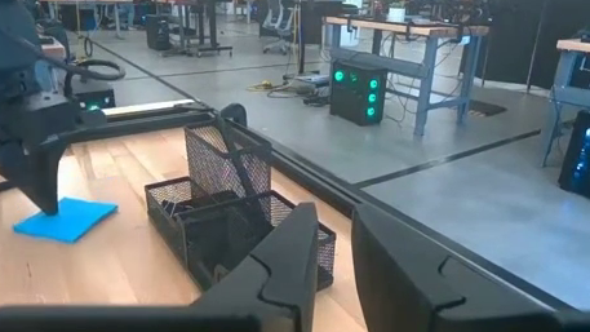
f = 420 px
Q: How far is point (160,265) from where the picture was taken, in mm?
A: 394 mm
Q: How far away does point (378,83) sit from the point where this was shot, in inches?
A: 133.3 in
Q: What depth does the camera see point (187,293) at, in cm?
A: 36.0 cm
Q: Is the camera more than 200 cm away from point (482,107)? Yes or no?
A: yes
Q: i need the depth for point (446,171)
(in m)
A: 2.731 m
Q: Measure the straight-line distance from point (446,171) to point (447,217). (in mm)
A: 641 mm
